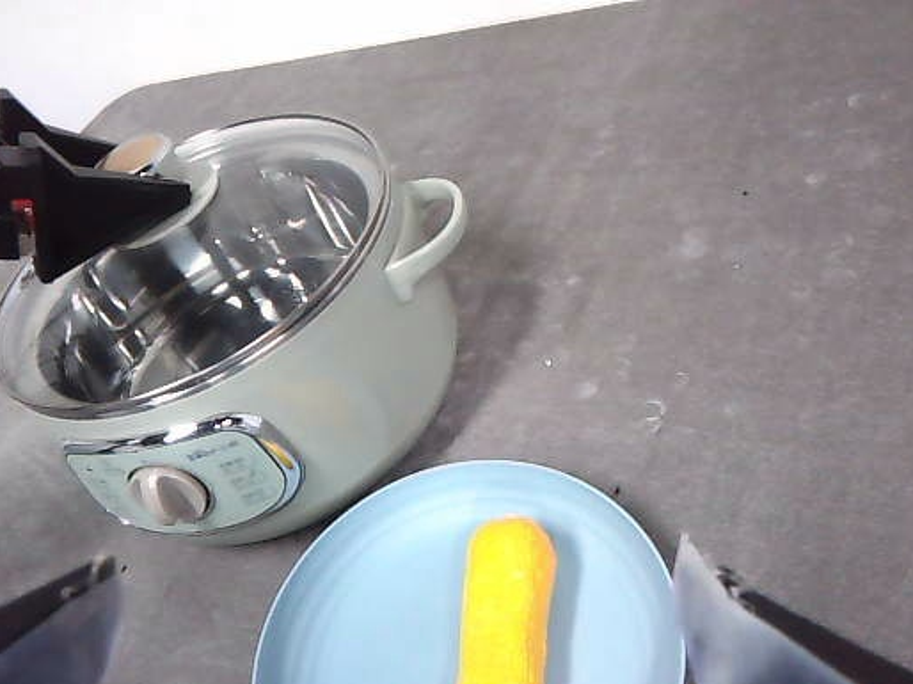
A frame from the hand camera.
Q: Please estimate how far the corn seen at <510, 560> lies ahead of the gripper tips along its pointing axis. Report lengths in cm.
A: approx. 19.7 centimetres
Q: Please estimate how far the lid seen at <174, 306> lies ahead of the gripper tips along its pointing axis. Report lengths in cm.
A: approx. 40.8 centimetres
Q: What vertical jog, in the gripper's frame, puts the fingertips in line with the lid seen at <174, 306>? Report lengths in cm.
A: 4.7 centimetres down
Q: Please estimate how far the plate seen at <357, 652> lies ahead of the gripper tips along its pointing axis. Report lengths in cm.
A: approx. 21.4 centimetres
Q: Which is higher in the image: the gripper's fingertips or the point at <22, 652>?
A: the gripper's fingertips
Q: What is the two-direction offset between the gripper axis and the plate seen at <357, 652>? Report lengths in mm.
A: 23 millimetres to the left and 178 millimetres down
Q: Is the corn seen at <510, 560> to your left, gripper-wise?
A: no
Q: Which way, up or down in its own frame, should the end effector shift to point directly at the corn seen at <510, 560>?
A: down
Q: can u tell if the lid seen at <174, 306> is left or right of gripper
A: left
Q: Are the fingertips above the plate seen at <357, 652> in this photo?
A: yes
